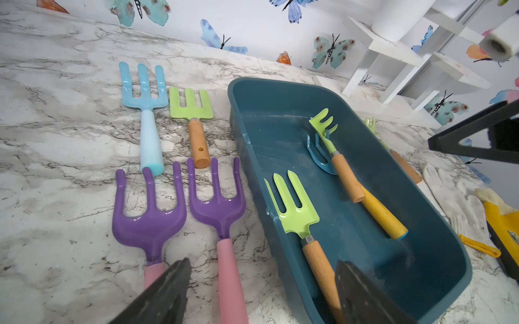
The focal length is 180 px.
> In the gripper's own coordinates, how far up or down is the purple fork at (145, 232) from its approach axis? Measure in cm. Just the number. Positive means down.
+5.4
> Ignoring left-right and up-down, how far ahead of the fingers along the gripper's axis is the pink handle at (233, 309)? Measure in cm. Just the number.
2.9
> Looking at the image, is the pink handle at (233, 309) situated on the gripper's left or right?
left
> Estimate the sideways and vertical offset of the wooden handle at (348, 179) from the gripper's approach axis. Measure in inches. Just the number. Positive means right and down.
(+5.5, +2.4)
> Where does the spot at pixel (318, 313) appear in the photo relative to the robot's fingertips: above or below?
below
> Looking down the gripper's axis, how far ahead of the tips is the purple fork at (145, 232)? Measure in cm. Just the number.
7.5
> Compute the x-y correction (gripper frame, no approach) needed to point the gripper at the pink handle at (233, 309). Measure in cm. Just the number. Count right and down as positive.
(-2.6, +9.5)
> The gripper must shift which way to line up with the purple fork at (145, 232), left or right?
left
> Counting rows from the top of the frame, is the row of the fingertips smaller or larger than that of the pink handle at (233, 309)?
smaller
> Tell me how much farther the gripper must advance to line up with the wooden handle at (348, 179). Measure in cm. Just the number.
18.6
